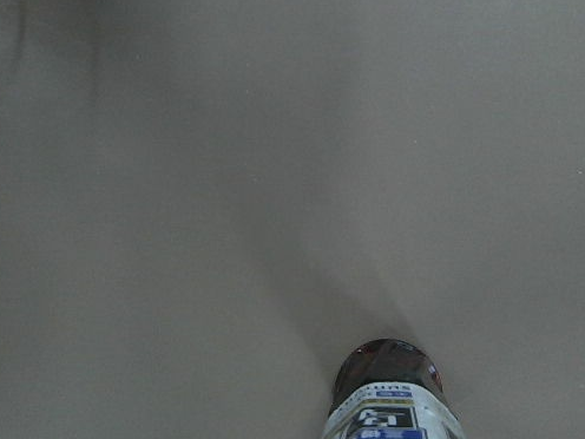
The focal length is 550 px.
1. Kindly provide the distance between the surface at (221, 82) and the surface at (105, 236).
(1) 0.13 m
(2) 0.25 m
(1) 0.13 m
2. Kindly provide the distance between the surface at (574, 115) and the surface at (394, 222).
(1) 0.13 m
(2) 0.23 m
(1) 0.13 m
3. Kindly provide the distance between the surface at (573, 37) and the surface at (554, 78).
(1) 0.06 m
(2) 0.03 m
(2) 0.03 m
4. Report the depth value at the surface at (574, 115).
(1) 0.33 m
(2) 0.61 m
(1) 0.33 m
